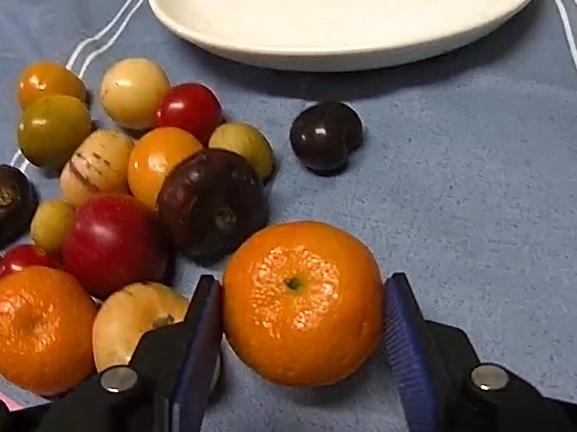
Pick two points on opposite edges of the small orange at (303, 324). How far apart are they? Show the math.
Actual size ≈ 4.2 cm
Edge pixels: (300, 222), (306, 386)
Size in the image = √((306 − 300)² + (386 − 222)²) = 164 px
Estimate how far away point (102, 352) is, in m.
0.134
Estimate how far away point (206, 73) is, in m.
0.263
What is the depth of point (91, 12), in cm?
33.8
